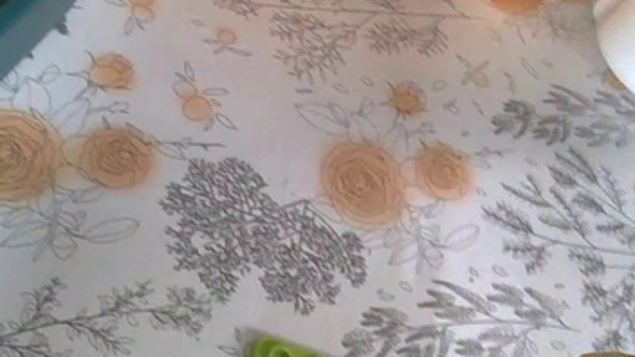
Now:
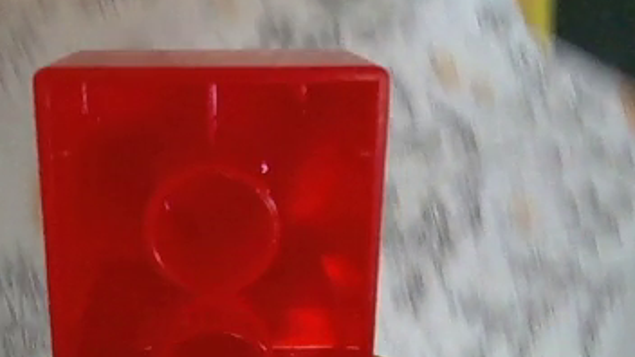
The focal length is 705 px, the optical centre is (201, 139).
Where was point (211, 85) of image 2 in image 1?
moved
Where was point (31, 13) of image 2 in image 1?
[337, 37]
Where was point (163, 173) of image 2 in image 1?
moved
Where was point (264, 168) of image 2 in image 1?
moved
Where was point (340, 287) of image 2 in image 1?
moved
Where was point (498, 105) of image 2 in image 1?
out of view
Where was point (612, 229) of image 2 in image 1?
out of view
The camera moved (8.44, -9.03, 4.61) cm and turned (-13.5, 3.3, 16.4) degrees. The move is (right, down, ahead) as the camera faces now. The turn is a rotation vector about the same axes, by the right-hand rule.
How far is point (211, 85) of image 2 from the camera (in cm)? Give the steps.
Match in image 1: it moved, so can't triangulate
Depth by eye ≈ 6.8 cm
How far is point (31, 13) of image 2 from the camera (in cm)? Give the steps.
Match in image 1: (337, 37)
Lens distortion: small
With the camera's turn undone = (337, 37) rotated by (13.5, -3.3, -16.4) degrees = (243, -170)
Disparity in x = 243 - 31 = 212 px
Pixels from centre = 243 - 201 = 42 px
Depth = (focal length * move right - pixels from centre * move ahead) / disparity = (705 * 8.44 - 42 * 4.61) / 212 = (5950.2 - 193.62) / 212 = 5756.58 / 212 = 27.2 cm
